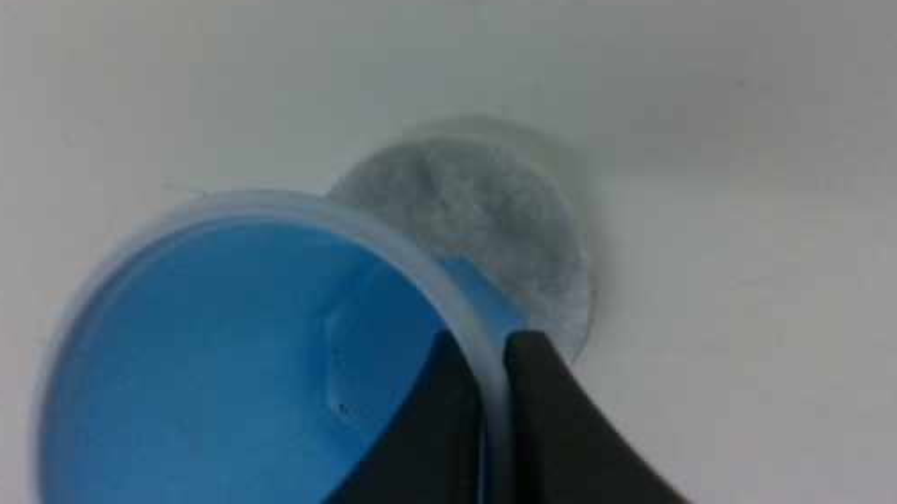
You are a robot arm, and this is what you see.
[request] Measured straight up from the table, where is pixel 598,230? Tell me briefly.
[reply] Measured up from the table, pixel 598,230 is at 0mm.
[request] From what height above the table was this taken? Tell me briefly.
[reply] The camera is 240mm above the table.
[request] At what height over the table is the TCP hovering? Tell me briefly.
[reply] To bring its tips level with the table, the hand must descend 121mm.
